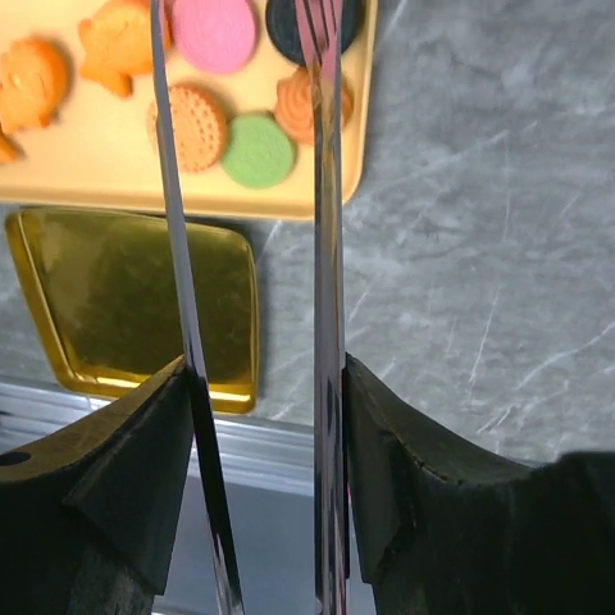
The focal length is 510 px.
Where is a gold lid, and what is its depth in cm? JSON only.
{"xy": [94, 269], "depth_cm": 36.6}
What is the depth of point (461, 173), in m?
0.289
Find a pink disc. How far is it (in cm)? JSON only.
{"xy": [214, 31], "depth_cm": 25.4}
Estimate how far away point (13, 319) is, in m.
0.412
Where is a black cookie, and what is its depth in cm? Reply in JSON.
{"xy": [282, 24], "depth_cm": 24.4}
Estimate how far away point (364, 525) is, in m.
0.100
